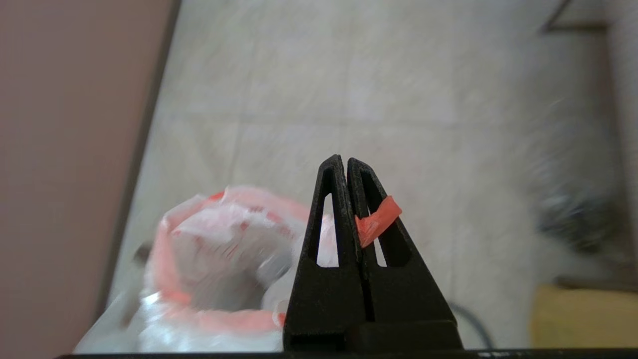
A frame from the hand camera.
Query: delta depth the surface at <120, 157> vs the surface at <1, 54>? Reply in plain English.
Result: It's 30.8 cm farther away.
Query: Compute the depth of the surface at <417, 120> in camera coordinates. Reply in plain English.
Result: Its depth is about 87.0 cm.
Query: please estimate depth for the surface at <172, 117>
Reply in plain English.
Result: 100.0 cm or so.
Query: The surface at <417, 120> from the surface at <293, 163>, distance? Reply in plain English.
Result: Around 36.0 cm.
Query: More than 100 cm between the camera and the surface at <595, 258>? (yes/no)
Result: no
